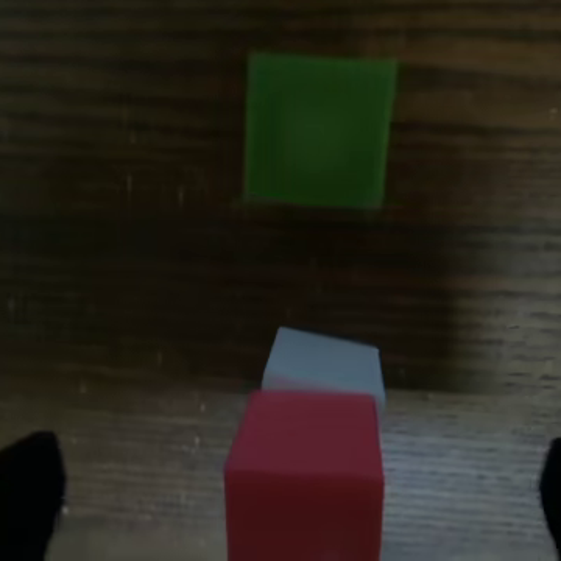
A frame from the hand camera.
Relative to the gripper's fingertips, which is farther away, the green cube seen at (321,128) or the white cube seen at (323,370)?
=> the green cube
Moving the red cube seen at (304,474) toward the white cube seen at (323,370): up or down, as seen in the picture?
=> up
